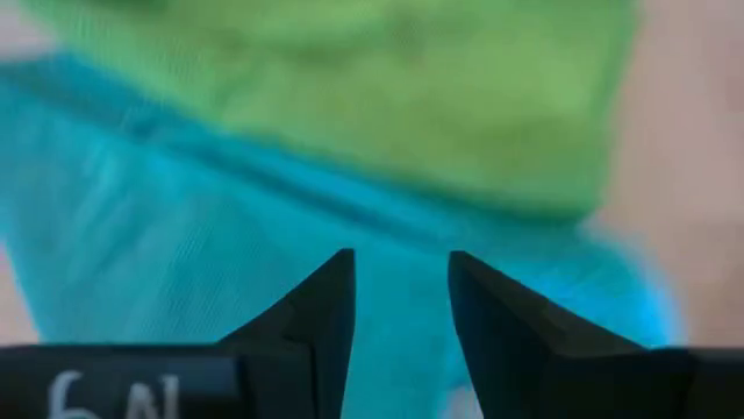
Centering the claw on the lime green towel at (445, 93) means moving it 24 millimetres right and 44 millimetres up.
Only counting the approach direction, the lime green towel at (445, 93) is forward of the fingertip plane by 96 millimetres.
